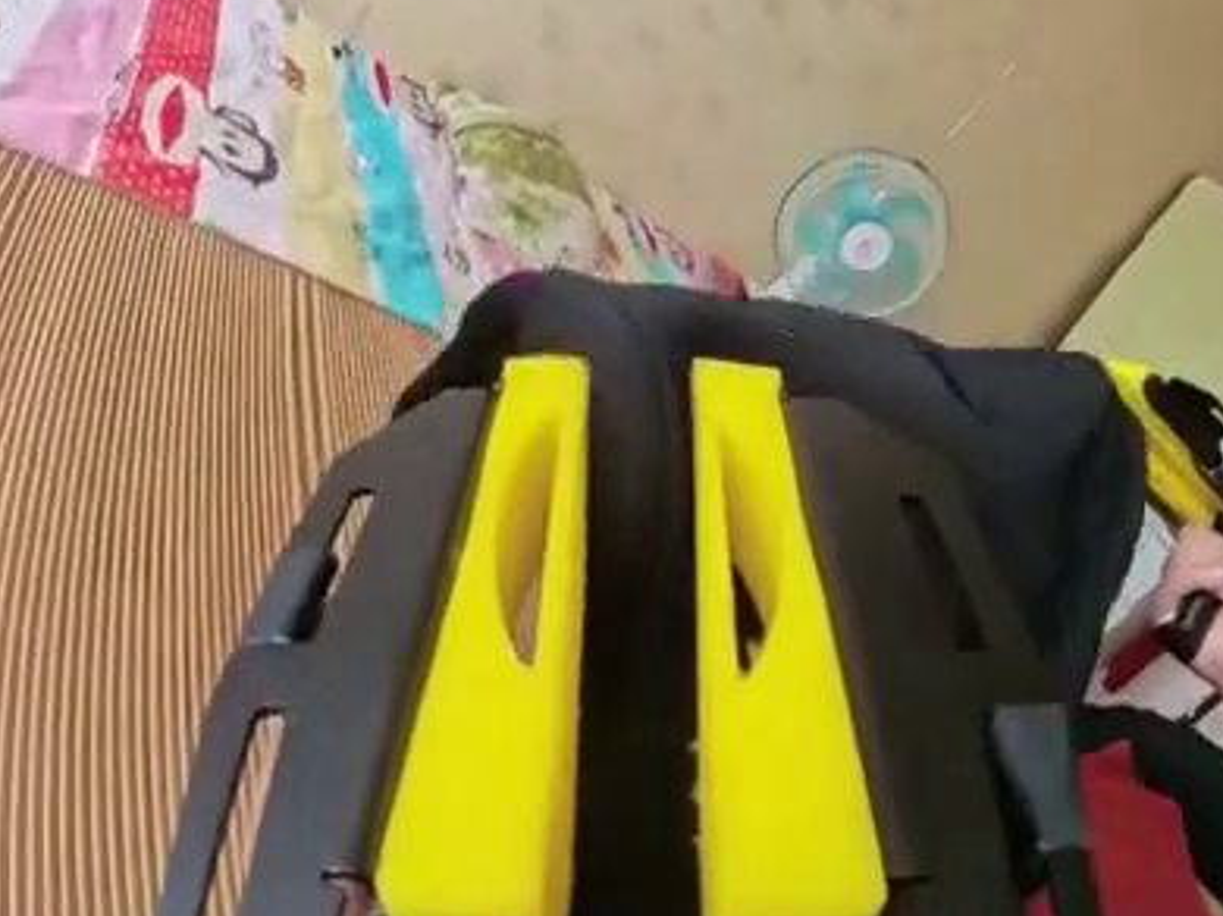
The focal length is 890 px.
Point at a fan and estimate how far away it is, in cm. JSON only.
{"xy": [857, 230], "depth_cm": 167.7}
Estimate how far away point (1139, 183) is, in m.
2.313
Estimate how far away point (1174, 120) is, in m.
2.197
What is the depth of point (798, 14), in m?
1.633
